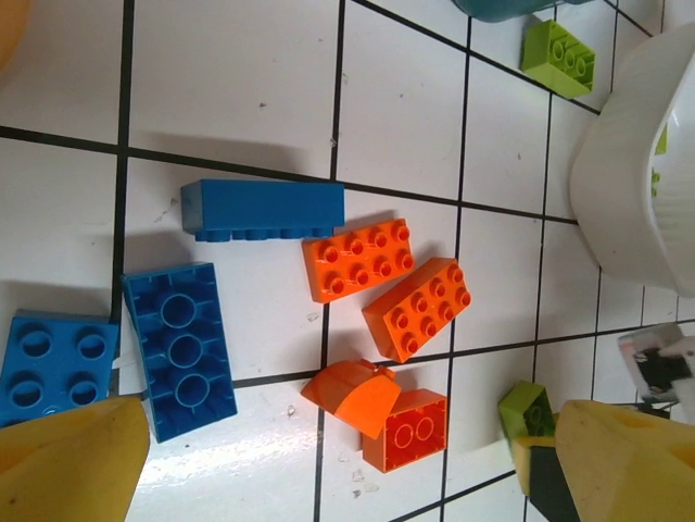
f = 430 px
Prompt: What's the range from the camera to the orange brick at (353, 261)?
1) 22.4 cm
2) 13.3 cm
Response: 1

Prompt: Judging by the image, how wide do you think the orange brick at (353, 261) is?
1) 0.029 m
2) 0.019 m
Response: 1

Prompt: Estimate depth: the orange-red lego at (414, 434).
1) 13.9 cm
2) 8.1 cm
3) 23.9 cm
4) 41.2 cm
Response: 3

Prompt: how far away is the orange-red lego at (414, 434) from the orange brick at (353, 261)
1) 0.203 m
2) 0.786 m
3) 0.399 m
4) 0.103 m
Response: 4

